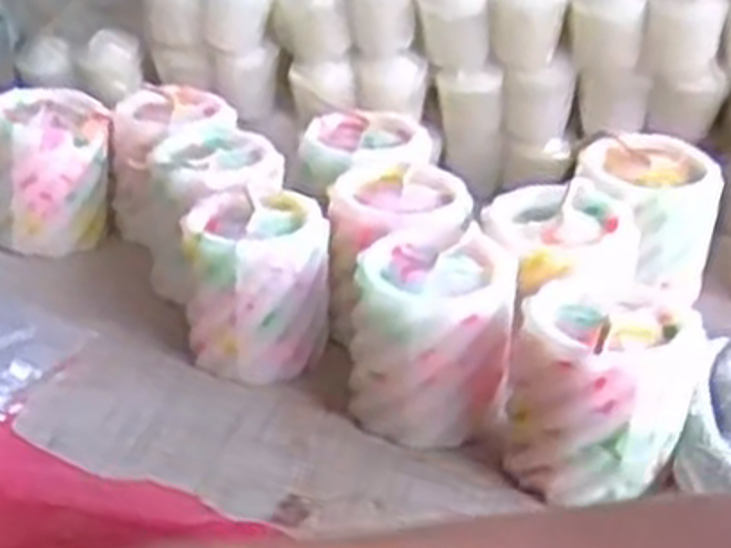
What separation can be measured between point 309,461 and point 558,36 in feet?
0.923

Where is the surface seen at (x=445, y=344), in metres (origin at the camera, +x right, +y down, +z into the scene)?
(0.033, 0.030, 0.555)

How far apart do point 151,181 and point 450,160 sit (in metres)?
0.180

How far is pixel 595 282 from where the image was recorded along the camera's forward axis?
0.563 meters

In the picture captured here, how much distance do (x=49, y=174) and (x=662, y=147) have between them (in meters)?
0.319

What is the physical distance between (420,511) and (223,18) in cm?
31.8

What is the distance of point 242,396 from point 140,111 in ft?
0.701

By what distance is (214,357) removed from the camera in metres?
0.631

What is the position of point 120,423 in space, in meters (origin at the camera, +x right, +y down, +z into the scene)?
(-0.111, 0.068, 0.585)

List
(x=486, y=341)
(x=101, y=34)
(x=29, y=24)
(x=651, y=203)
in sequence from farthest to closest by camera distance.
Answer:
(x=29, y=24)
(x=101, y=34)
(x=651, y=203)
(x=486, y=341)

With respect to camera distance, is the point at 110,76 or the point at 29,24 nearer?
the point at 110,76

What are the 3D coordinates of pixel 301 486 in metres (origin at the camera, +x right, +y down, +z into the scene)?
(-0.027, 0.090, 0.552)

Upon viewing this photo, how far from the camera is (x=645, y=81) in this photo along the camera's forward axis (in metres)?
0.731

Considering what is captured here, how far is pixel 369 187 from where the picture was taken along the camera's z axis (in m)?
0.645

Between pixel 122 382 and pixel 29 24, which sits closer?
pixel 122 382

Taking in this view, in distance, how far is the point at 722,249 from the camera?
0.779 meters

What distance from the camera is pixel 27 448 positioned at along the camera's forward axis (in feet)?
1.868

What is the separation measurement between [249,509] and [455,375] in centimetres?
10.4

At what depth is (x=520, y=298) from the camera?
55.6 cm

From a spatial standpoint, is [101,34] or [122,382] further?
[101,34]

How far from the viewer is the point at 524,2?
703 millimetres

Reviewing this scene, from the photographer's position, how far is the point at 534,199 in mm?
611

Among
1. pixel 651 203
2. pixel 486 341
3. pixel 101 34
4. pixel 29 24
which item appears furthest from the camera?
pixel 29 24
